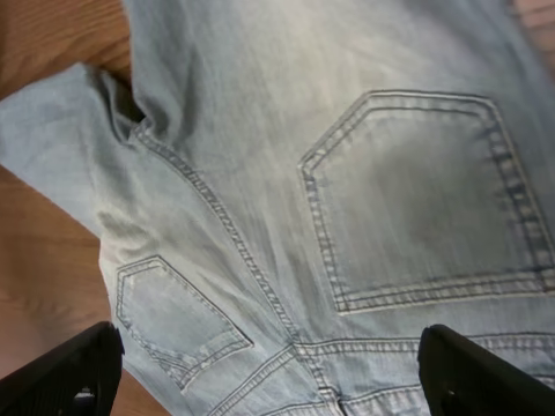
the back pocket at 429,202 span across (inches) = 5.0
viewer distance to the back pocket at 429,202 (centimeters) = 22.5
